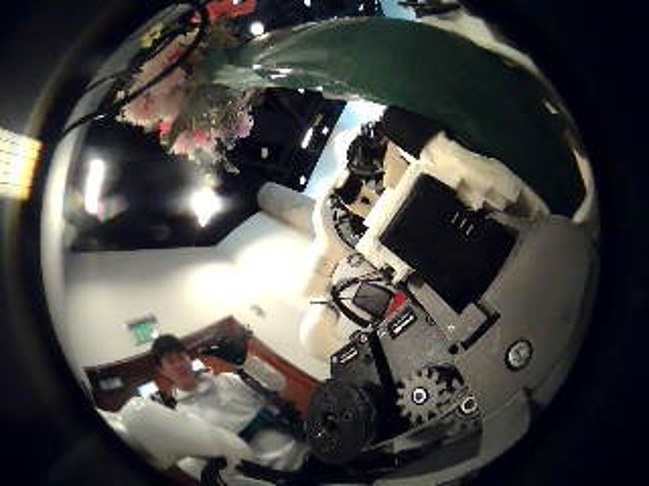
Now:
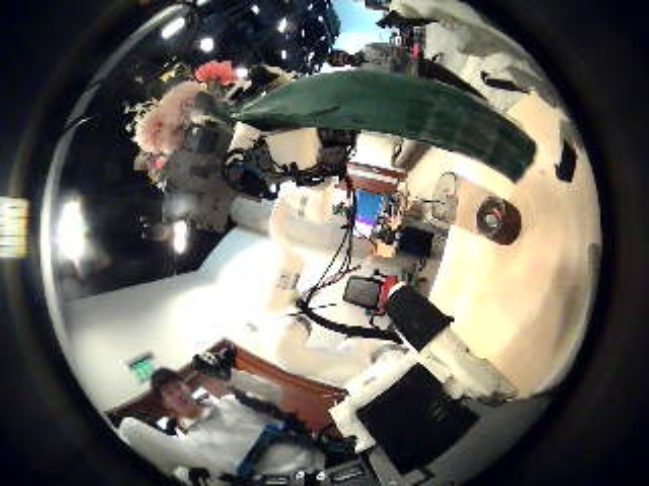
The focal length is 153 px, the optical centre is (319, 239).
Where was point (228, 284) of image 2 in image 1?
[244, 265]
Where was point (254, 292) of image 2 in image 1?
[268, 278]
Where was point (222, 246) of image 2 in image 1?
[242, 227]
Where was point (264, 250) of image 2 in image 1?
[284, 239]
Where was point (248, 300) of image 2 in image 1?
[261, 285]
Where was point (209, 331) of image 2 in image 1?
[218, 307]
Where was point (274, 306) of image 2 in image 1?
[313, 296]
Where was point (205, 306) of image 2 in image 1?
[218, 282]
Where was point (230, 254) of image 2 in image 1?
[250, 236]
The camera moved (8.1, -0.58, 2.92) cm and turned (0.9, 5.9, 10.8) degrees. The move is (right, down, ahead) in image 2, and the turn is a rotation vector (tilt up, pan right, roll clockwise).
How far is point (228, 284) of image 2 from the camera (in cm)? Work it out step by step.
In image 1: (244, 265)
Lens distortion: too large to triangulate
Estimated depth ~ 194.2 cm
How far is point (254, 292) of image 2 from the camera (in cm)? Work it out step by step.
In image 1: (268, 278)
Lens distortion: small
Without the rotation = (268, 278) rotated by (-0.9, -5.9, -10.8) degrees = (259, 293)
Disparity in x = 259 - 254 = 5 px, too small to triangulate
Estimated depth ~ 192.5 cm
